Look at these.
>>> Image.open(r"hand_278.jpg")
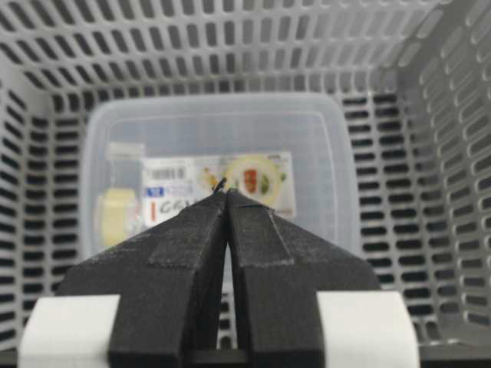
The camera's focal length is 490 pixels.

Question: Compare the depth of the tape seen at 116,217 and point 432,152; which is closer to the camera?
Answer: The tape seen at 116,217.

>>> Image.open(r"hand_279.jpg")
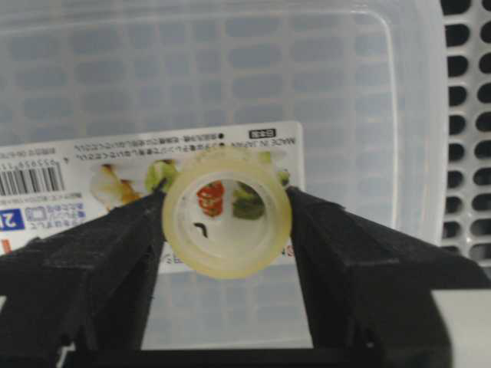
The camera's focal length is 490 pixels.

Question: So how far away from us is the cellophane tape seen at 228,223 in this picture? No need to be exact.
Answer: About 17 cm.

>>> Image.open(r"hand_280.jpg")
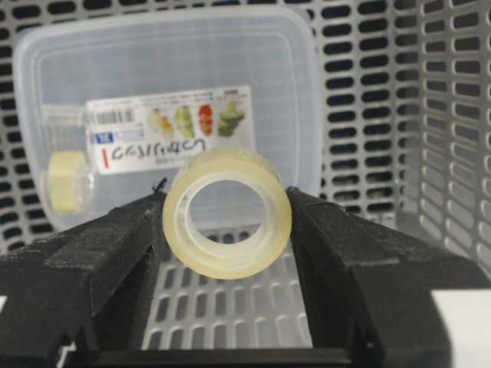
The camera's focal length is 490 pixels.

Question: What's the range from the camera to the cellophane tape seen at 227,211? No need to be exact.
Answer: About 36 cm.

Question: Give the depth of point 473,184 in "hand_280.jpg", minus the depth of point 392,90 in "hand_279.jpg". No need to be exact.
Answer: 20 cm.

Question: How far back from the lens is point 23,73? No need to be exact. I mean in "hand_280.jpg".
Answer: About 33 cm.

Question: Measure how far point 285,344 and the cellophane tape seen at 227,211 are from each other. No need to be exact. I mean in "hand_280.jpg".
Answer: About 10 cm.

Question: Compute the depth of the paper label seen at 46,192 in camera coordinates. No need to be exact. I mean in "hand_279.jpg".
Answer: About 17 cm.

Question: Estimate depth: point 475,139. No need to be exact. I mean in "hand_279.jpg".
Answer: About 24 cm.

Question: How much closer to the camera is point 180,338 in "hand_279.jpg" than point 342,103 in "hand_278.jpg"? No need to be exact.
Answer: 31 cm.

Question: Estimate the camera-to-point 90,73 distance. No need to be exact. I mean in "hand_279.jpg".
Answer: About 16 cm.

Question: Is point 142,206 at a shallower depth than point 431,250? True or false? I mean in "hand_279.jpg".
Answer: False.

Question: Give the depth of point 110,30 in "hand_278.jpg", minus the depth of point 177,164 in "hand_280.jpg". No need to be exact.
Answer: 6 cm.

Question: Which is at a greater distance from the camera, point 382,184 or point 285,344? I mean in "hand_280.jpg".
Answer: Point 382,184.

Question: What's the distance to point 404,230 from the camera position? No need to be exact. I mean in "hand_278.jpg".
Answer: About 45 cm.

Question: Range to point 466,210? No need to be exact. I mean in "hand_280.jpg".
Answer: About 36 cm.

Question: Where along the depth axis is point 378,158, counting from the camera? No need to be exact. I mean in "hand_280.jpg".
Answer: About 44 cm.

